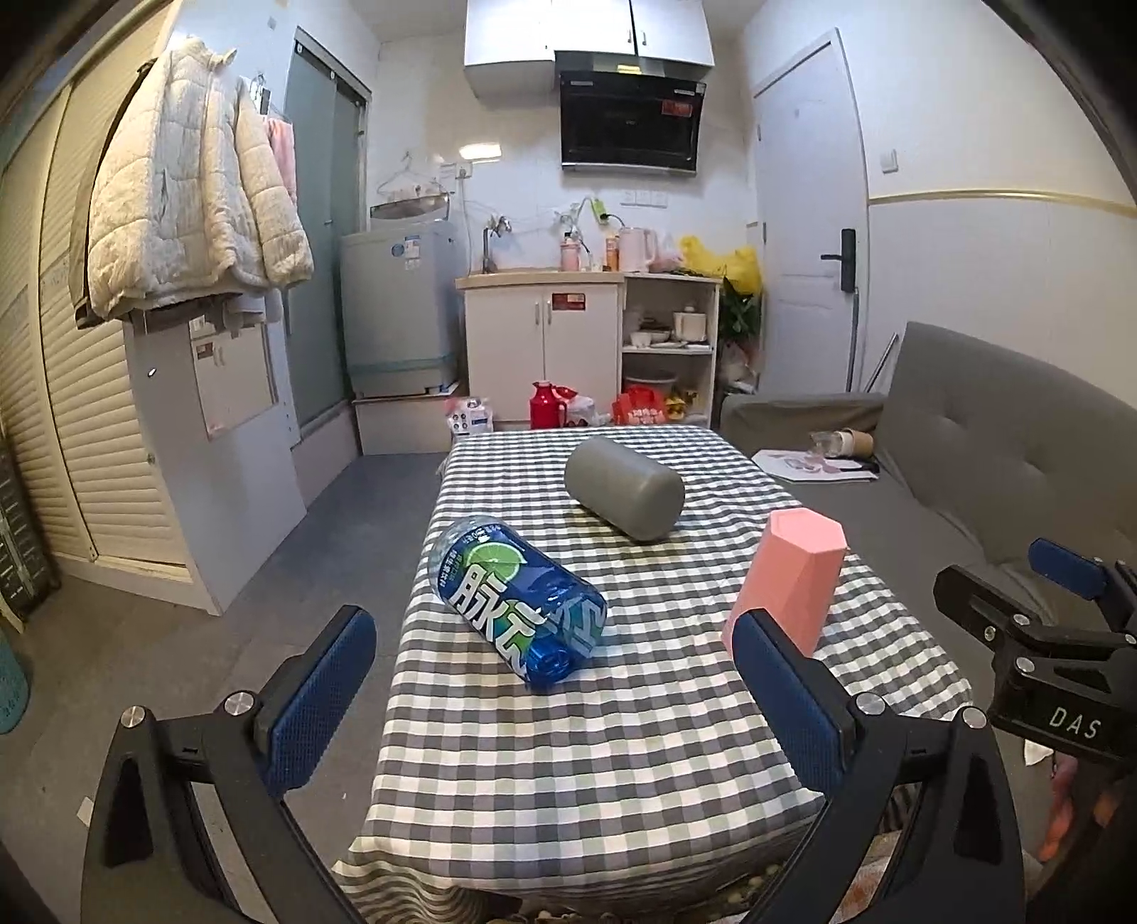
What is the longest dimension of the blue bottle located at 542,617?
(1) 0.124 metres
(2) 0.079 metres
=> (1)
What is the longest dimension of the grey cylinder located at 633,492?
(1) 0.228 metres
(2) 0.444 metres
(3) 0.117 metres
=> (3)
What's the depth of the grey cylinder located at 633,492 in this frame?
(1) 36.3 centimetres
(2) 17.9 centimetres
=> (1)
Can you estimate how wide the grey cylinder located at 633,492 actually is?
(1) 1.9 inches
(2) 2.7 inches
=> (2)
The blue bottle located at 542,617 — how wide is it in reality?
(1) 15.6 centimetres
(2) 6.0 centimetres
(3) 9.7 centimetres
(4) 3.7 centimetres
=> (2)
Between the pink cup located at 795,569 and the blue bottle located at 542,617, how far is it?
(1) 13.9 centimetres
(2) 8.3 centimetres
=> (1)
